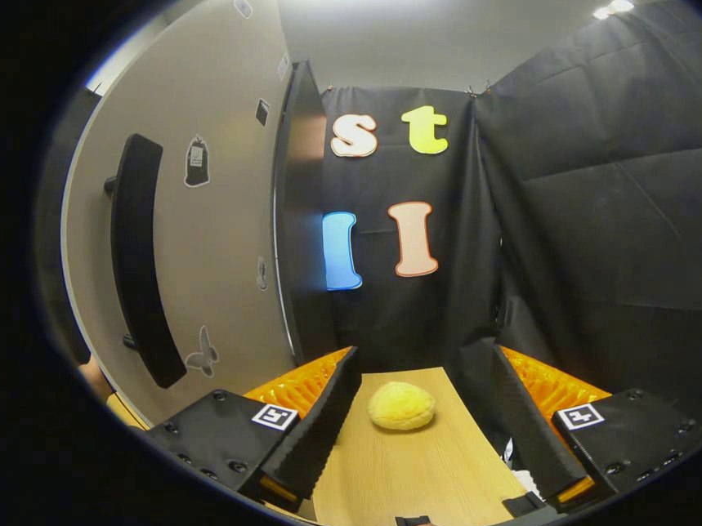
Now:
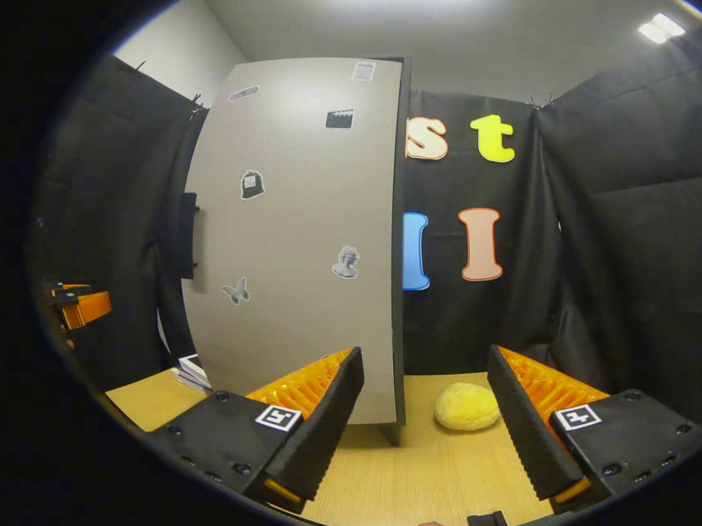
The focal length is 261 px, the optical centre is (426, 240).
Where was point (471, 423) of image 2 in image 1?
[402, 423]
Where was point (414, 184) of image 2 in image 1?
[342, 182]
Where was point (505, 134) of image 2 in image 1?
[438, 124]
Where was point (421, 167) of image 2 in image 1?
[348, 165]
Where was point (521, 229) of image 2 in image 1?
[458, 221]
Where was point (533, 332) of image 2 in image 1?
[477, 326]
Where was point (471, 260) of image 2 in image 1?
[403, 255]
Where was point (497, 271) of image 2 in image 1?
[432, 265]
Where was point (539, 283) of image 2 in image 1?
[478, 275]
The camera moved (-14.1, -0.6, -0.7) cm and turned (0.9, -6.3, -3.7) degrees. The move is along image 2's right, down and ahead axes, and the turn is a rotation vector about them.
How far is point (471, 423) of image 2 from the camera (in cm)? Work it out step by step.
In image 1: (402, 423)
Lens distortion: too large to triangulate
Depth by eye: about 43.7 cm
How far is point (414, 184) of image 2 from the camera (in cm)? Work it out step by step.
In image 1: (342, 182)
Lens distortion: too large to triangulate
Depth by eye: about 90.5 cm
